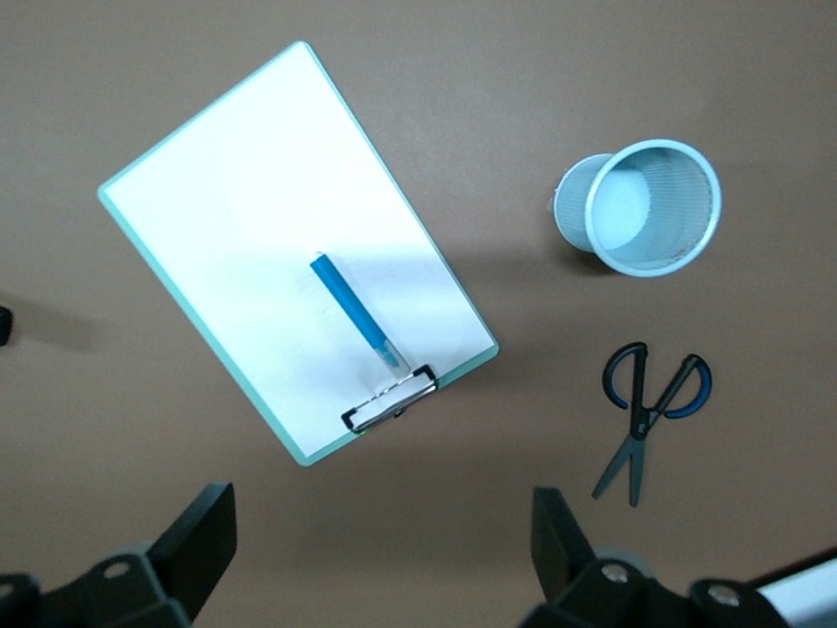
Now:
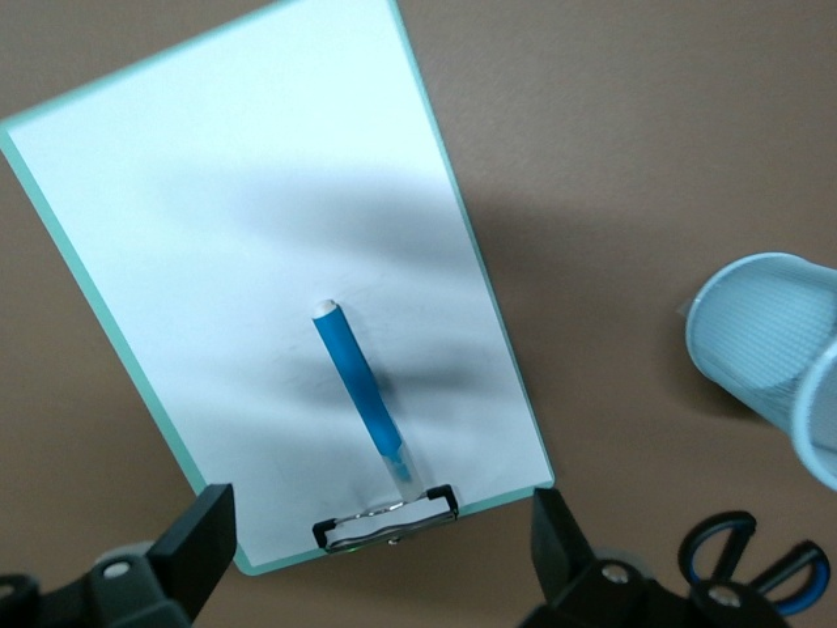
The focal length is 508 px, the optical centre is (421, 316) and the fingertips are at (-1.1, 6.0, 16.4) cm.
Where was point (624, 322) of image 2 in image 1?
[514, 224]
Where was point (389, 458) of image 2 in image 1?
[379, 350]
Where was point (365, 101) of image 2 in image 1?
[313, 122]
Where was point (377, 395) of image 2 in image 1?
[363, 309]
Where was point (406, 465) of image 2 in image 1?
[392, 353]
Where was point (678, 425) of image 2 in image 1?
[572, 288]
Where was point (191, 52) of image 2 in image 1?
[203, 118]
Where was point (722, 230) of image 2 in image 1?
[557, 149]
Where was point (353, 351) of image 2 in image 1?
[340, 282]
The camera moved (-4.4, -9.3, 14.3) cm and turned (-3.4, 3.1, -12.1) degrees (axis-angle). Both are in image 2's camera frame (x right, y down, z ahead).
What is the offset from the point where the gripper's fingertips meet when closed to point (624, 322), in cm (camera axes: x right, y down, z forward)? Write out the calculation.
In image 1: (514, 224)
Lens distortion: small
Corrected for the turn = (514, 224) rotated by (3.4, -3.1, 12.1) degrees = (507, 213)
Shift in x = 507 − 624 = -117 px
Pixels from centre = 507 − 421 = 86 px
Depth = (focal length × move right − pixels from centre × move ahead) ÷ shift = (508 × (-4.4) − 86 × 14.3) ÷ (-117) = (-2235.2 − 1229.8) ÷ (-117) = -3465 ÷ (-117) = 29.6 cm
Right of the camera = (x − centre x) × depth ÷ focal length = (624 − 421) × 29.6 ÷ 508 = 11.8 cm
Down from the camera = (y − centre y) × depth ÷ focal length = (322 − 316) × 29.6 ÷ 508 = 0.3 cm
Offset = (right, down, depth) − fingertips = (11.8, 0.3, 29.6) − (-1.1, 6.0, 16.4) = (12.9, -5.7, 13.2) cm
Between the fingers? no
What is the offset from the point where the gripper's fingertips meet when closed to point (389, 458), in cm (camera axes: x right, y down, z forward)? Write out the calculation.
In image 1: (379, 350)
Lens distortion: small
Corrected for the turn = (379, 350) rotated by (3.4, -3.1, 12.1) degrees = (348, 308)
Shift in y = 308 − 458 = -150 px
Pixels from centre = 308 − 316 = -8 px
Depth = (focal length × move down − pixels from centre × move ahead) ÷ shift = (508 × (-9.3) − (-8) × 14.3) ÷ (-150) = (-4724.4 − (-114.4)) ÷ (-150) = -4610 ÷ (-150) = 30.7 cm
Right of the camera = (x − centre x) × depth ÷ focal length = (389 − 421) × 30.7 ÷ 508 = -1.9 cm
Down from the camera = (y − centre y) × depth ÷ focal length = (458 − 316) × 30.7 ÷ 508 = 8.6 cm
Offset = (right, down, depth) − fingertips = (-1.9, 8.6, 30.7) − (-1.1, 6.0, 16.4) = (-0.8, 2.6, 14.3) cm
Between the fingers? no
